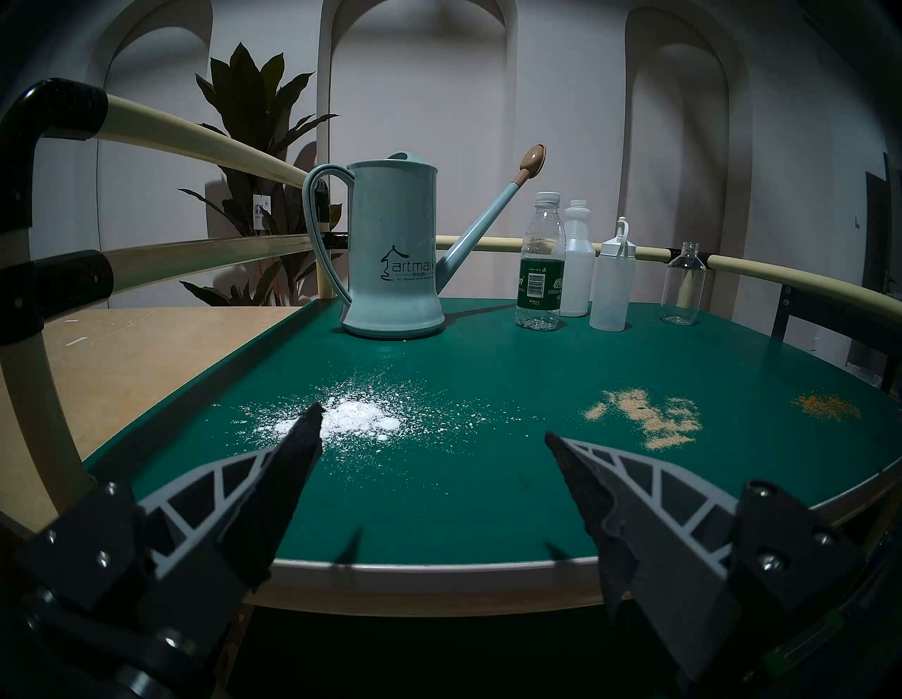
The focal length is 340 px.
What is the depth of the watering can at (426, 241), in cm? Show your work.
Physical size ≈ 20.2 cm
Edge pixels: (423, 160), (431, 331)
Apparent size = √((431 - 423)² + (331 - 160)²) = 171 px
Distance from the camera = focal length · physical size / apparent size = 340 · 20.2 / 171 = 40.2 cm
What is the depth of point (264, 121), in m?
1.060
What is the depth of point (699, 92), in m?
1.487
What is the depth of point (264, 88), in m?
0.979
